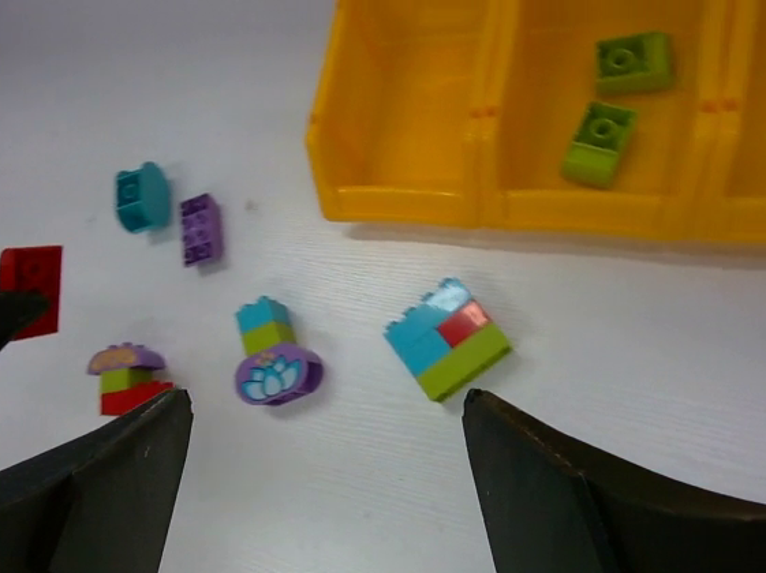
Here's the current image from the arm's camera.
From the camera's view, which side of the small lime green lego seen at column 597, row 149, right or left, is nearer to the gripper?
left
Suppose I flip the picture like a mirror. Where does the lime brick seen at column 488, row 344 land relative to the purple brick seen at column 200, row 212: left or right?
left
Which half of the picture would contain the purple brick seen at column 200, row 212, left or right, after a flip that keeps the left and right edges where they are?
left
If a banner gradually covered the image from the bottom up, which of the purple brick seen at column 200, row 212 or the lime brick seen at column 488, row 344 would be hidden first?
the lime brick
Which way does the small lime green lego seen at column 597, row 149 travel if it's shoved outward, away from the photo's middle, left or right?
right
